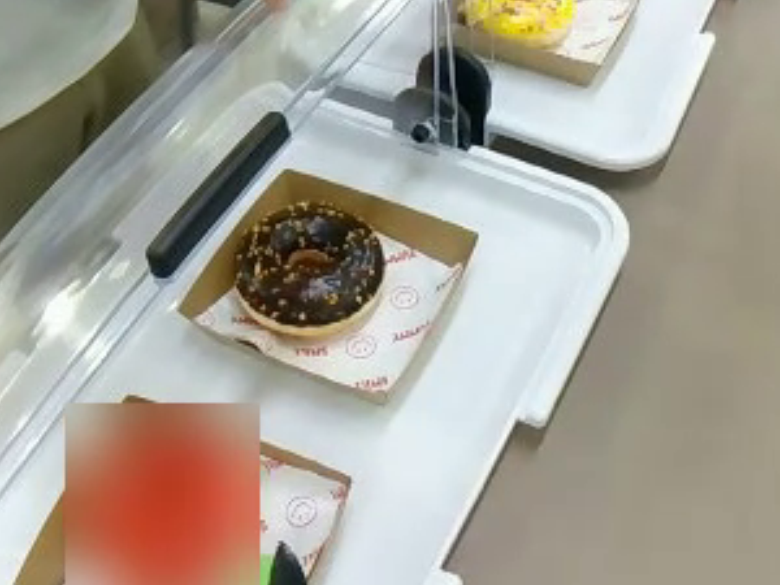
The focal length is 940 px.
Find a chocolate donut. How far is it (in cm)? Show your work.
Position in the image: (308, 263)
Edge pixels: (235, 266), (386, 266)
Span in pixels = 386 - 235 = 151 px
True span ≈ 9.3 cm
Depth = focal length × true span / span in pixels = 940 × 9.3 / 151 = 57.9 cm
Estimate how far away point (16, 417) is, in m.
0.323
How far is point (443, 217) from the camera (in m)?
0.628
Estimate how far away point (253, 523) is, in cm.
46.6
